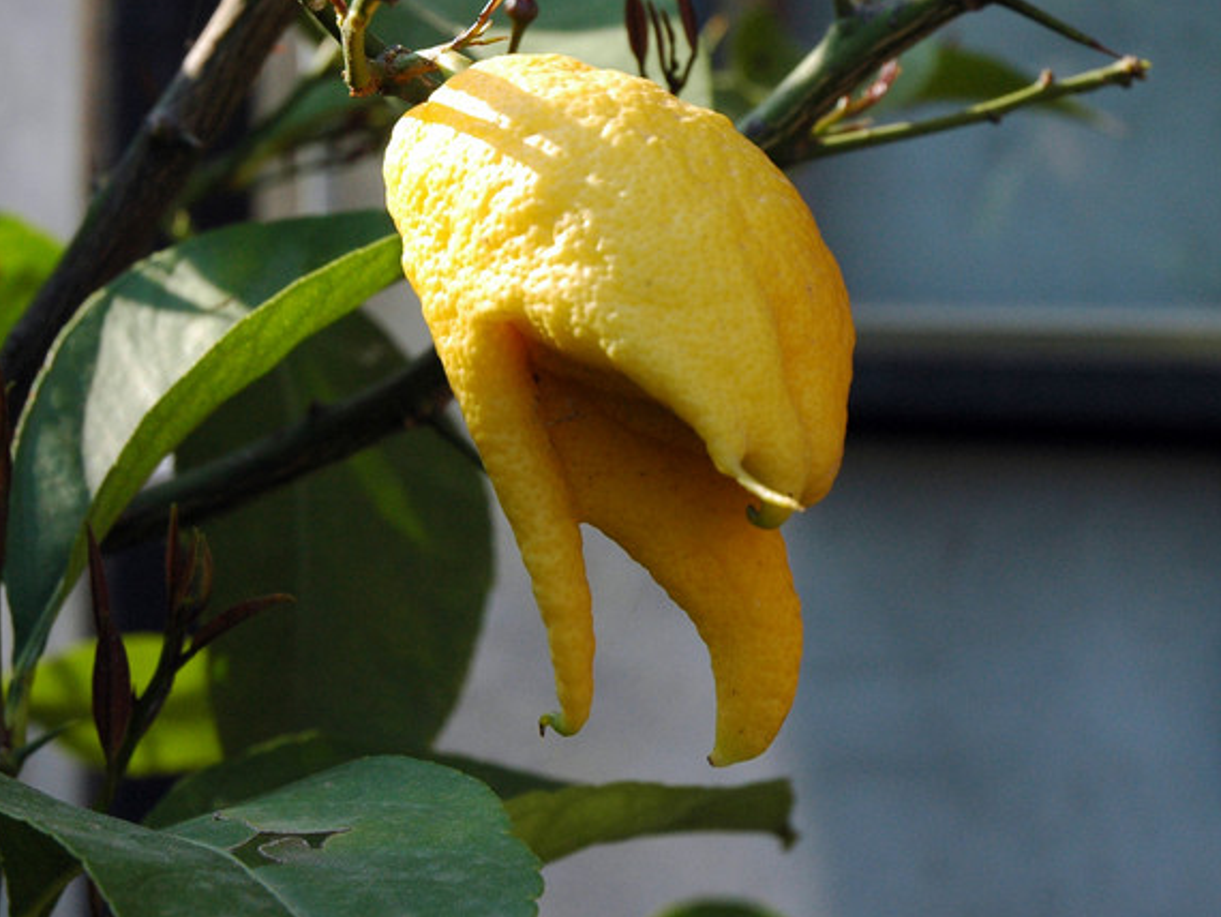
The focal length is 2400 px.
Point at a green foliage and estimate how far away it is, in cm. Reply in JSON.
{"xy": [166, 380], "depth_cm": 40.1}
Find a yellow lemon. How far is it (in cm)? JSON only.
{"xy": [630, 350], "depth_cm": 31.0}
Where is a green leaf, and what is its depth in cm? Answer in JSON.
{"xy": [521, 798], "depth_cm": 40.3}
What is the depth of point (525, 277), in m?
0.319
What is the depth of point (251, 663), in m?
0.495
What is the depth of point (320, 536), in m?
0.511
